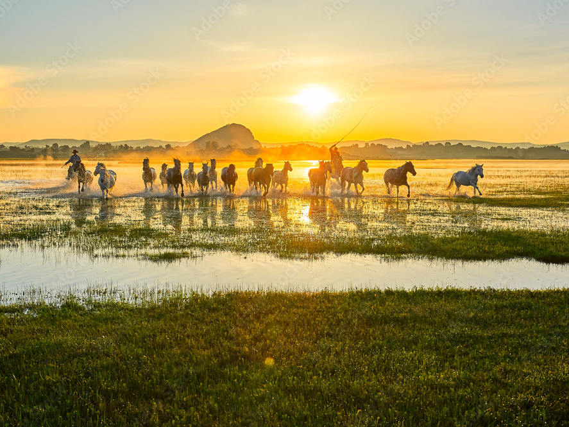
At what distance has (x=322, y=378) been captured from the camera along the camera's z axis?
6013 millimetres

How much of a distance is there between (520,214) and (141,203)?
22.1 m

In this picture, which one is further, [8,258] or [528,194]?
[528,194]

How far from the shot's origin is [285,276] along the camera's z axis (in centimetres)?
1182

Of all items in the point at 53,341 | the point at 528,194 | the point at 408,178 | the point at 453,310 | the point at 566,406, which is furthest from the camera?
the point at 408,178

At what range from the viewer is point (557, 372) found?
593cm

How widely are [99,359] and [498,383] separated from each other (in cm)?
566

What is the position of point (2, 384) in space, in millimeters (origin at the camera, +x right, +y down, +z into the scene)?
(-3779, 2287, 6015)

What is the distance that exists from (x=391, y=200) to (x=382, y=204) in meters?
3.07

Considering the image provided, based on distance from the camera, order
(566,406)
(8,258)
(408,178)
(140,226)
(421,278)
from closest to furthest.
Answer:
(566,406) < (421,278) < (8,258) < (140,226) < (408,178)

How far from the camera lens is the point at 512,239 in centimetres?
1599

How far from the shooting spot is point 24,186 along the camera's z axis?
40.3 m

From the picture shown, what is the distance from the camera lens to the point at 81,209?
992 inches

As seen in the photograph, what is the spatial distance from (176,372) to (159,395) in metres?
0.48

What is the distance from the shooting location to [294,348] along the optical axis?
273 inches

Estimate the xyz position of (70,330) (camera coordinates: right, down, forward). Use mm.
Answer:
(-3690, 2019, 7732)

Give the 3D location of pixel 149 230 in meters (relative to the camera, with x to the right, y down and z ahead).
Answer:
(-5.58, 0.69, 18.48)

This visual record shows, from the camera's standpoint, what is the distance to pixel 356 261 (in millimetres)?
13699

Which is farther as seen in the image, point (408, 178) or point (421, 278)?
point (408, 178)

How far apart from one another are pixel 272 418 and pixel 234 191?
3292 centimetres

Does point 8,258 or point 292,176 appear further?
point 292,176

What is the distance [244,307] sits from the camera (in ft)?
29.1

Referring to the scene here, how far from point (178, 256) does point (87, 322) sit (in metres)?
5.96
